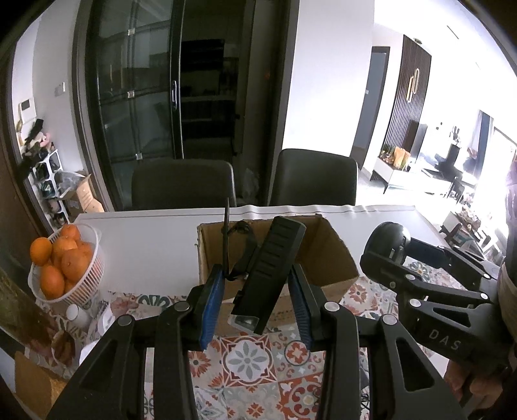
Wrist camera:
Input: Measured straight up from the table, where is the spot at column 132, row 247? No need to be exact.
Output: 0cm
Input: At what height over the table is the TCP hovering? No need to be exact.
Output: 27cm
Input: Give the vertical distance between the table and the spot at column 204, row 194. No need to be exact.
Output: 2cm
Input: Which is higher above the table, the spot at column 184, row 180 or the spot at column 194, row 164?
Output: the spot at column 194, row 164
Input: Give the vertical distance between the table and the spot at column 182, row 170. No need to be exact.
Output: 9cm
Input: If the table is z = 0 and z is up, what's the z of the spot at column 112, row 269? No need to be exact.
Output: 0cm
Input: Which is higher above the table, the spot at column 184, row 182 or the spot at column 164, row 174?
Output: the spot at column 164, row 174
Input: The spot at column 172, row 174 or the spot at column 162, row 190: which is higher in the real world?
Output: the spot at column 172, row 174
